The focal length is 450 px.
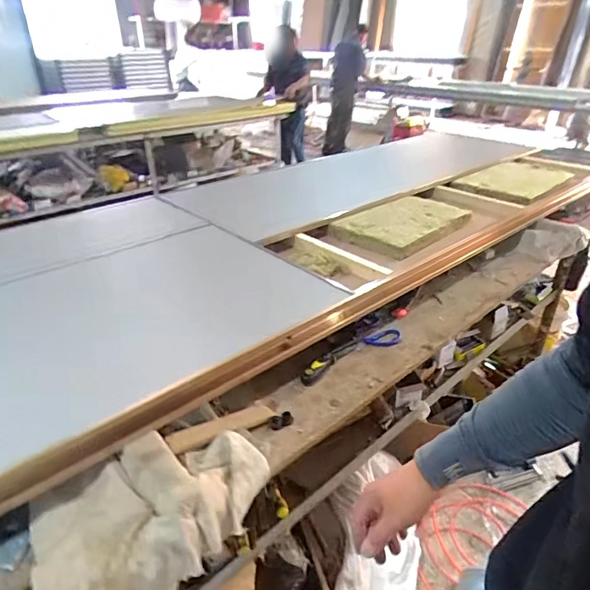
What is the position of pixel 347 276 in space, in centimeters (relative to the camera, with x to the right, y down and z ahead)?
(13.7, -4.7, 117.4)

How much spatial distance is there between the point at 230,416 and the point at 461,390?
1.305 meters

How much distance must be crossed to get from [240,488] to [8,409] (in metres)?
0.886

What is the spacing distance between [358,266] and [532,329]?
3.971 feet

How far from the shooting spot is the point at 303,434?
0.822 m

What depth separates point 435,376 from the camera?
141.3 centimetres

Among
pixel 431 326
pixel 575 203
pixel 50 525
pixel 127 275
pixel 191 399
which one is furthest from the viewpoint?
pixel 575 203

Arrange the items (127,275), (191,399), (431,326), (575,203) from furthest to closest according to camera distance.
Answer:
(575,203) → (127,275) → (431,326) → (191,399)

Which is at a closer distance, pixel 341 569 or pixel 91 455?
pixel 91 455

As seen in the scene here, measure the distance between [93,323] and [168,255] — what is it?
293mm

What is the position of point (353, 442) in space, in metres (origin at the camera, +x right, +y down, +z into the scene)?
(0.155, 0.391, 1.189)

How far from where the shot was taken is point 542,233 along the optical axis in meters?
1.604

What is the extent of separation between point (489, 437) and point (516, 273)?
3.102 ft

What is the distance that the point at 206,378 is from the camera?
2.561 feet

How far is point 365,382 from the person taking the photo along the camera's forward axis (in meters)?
0.947

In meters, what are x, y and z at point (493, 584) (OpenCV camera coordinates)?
(0.187, 0.273, 0.423)

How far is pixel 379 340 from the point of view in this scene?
107.7 centimetres

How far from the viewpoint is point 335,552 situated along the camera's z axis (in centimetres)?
118.4

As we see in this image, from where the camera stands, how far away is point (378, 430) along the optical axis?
1234 millimetres

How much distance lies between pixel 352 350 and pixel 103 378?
833 millimetres

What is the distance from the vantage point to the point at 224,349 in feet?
5.423

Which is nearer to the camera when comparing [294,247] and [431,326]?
[431,326]
